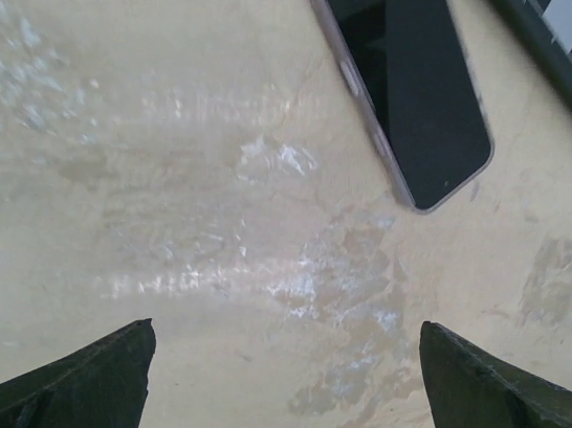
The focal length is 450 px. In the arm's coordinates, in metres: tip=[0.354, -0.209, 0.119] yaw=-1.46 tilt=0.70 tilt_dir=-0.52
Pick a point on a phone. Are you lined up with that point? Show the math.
Phone: pixel (397, 49)
Going straight down, the gripper lands at: (205, 249)
Offset right in the image ~ 0.103 m
Offset up in the image ~ 0.102 m
Image right, in the arm's axes = (cos(yaw), sin(yaw)) = (cos(-1.46), sin(-1.46)) = (0.111, -0.994)
Image up, in the arm's axes = (-sin(yaw), cos(yaw)) = (0.994, 0.111)
Move = offset right * image right + offset up * image up = 0.103 * (0.111, -0.994) + 0.102 * (0.994, 0.111) = (0.113, -0.091) m
Target = tip + move = (0.354, -0.209) + (0.113, -0.091) = (0.467, -0.300) m
Distance to move = sqrt(0.113**2 + (-0.091)**2) = 0.145 m
Lined up (within 0.02 m)? 0.145 >= 0.02, so no
